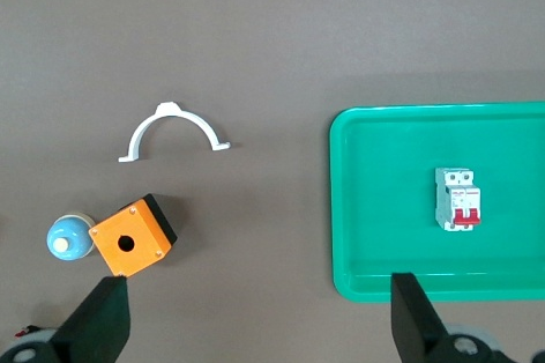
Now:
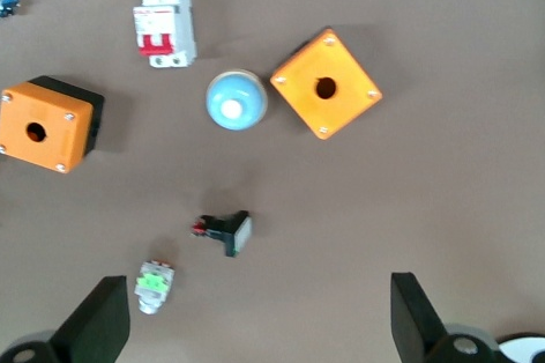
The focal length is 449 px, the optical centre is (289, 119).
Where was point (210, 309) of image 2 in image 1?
out of view
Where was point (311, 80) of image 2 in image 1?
[115, 235]
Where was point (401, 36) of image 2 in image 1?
[201, 210]
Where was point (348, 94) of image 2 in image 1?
[141, 250]
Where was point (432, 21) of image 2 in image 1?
[224, 203]
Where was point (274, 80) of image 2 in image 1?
[91, 230]
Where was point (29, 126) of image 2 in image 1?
out of view
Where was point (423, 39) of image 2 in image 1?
[216, 215]
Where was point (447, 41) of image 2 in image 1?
[234, 219]
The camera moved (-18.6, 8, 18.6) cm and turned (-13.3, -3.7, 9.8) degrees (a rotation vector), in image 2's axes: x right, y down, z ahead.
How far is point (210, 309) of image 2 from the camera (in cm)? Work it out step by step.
In image 1: out of view, so can't triangulate
Depth ≈ 59.0 cm
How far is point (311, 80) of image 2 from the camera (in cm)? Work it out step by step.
In image 1: (115, 235)
Lens distortion: small
With the camera's turn undone = (115, 235) rotated by (13.3, 3.7, -9.8) degrees = (166, 151)
Disparity in x = 166 − 311 = -145 px
Pixels from centre = 166 − 289 = -123 px
Depth = (focal length × move right − pixels from centre × move ahead) ÷ disparity = (449 × (-18.6) − (-123) × 18.6) ÷ (-145) = (-8351.4 − (-2287.8)) ÷ (-145) = -6063.6 ÷ (-145) = 41.8 cm
